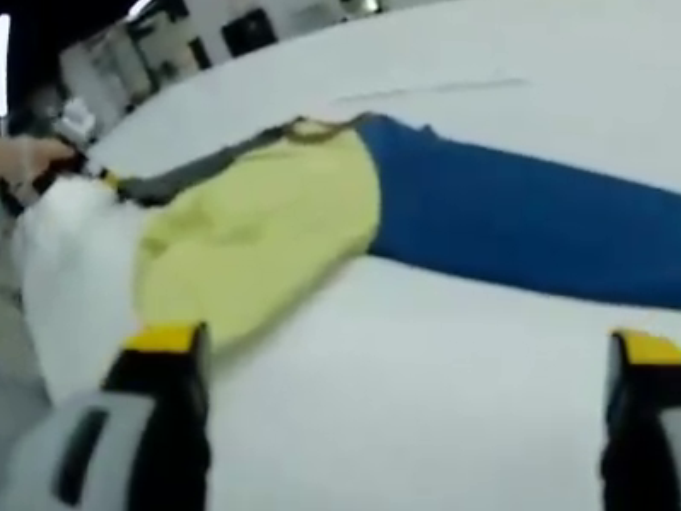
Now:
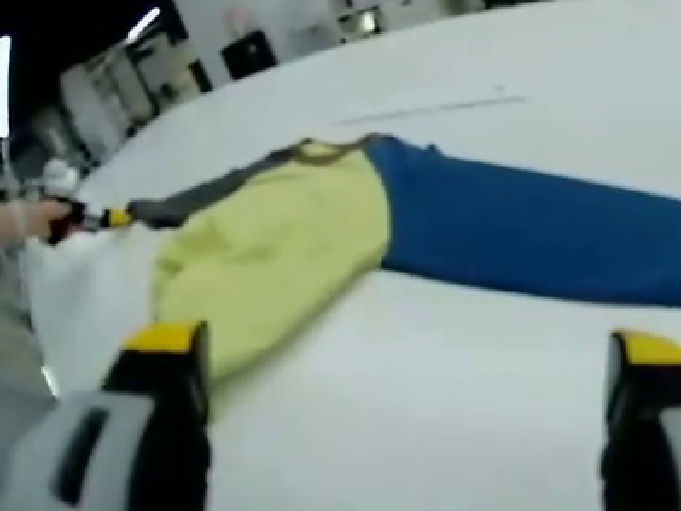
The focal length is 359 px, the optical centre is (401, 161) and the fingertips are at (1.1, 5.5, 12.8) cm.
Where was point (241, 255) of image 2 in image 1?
[227, 236]
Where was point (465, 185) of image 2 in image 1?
[459, 169]
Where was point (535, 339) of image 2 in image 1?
[529, 336]
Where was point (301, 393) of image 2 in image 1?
[286, 381]
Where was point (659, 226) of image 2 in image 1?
[662, 222]
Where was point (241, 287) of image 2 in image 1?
[227, 269]
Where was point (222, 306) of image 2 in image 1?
[208, 288]
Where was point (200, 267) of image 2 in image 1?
[184, 247]
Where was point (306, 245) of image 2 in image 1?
[293, 227]
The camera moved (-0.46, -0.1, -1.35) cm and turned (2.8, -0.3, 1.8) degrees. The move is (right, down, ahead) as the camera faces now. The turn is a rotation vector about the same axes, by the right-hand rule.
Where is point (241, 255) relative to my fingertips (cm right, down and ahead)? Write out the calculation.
Match in image 1: (227, 236)
Lens distortion: too large to triangulate
Estimated depth ≈ 32.1 cm
Right of the camera ≈ -15.8 cm
Down from the camera ≈ 9.2 cm
From the fingertips = (right, down, depth) − fingertips = (-15.8, 9.2, 32.1) − (1.1, 5.5, 12.8) = (-16.9, 3.7, 19.3) cm
Between the fingers? no
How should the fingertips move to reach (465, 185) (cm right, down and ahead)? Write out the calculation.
Match in image 1: (459, 169)
Lens distortion: small
Corrected for the turn = (459, 169) rotated by (-2.8, 0.3, -1.8) degrees = (462, 185)
Shift in x = 462 − 465 = -3 px, too small to triangulate
Estimated depth ≈ 32.4 cm
Right of the camera = (x − centre x) × depth / focal length = (465 − 401) × 32.4 / 359 = 5.8 cm
Down from the camera = (y − centre y) × depth / focal length = (185 − 161) × 32.4 / 359 = 2.2 cm
From the fingertips = (right, down, depth) − fingertips = (5.8, 2.2, 32.4) − (1.1, 5.5, 12.8) = (4.7, -3.3, 19.6) cm
Between the fingers? no
